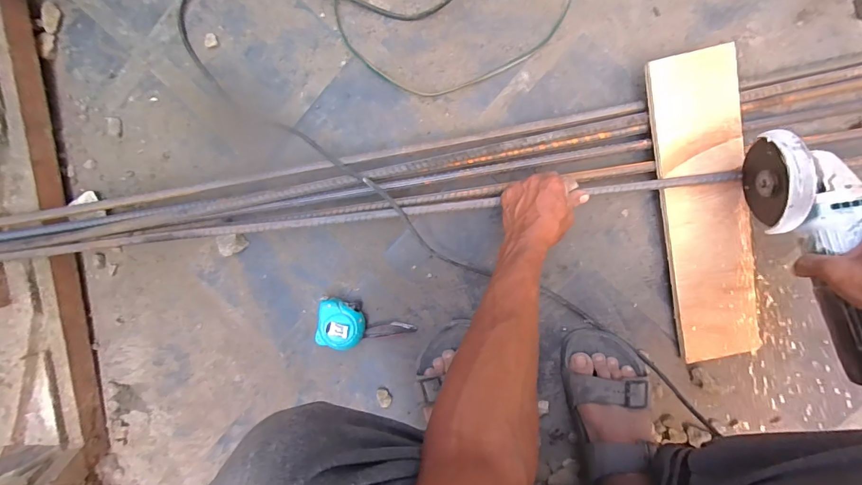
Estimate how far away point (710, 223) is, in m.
0.489
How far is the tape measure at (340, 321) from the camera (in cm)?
56.4
